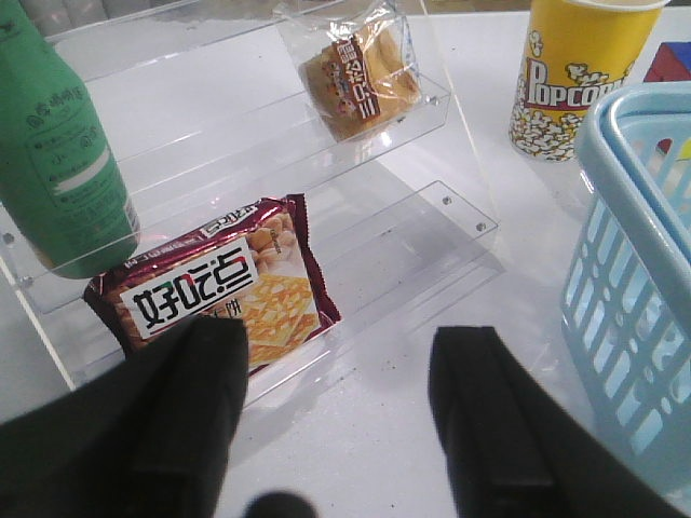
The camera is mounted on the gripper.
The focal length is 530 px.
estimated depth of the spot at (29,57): 25.5 centimetres
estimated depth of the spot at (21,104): 25.6 centimetres
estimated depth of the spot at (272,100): 66.4 centimetres
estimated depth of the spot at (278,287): 36.6 centimetres
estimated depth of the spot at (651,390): 30.6 centimetres
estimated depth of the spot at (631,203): 26.9 centimetres
